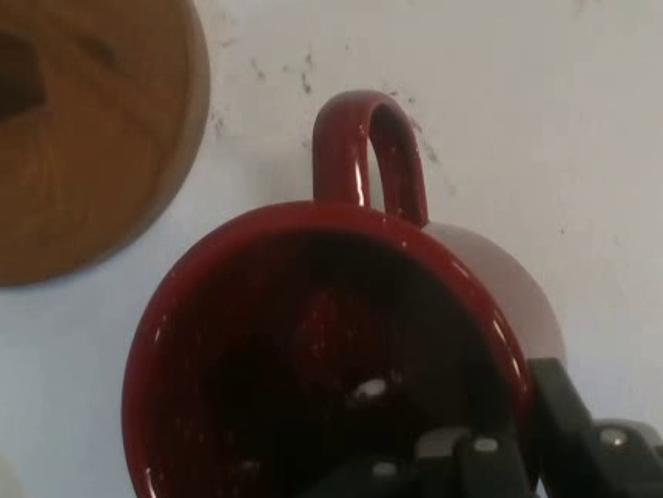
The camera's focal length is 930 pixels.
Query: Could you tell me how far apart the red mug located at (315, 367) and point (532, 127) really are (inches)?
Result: 4.7 inches
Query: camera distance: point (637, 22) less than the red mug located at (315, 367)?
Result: nope
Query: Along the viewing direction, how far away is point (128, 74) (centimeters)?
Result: 32.8 centimeters
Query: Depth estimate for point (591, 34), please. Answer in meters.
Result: 0.301 meters
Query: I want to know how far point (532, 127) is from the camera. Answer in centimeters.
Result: 30.3 centimeters
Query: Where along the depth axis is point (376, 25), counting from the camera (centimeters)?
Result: 31.8 centimeters
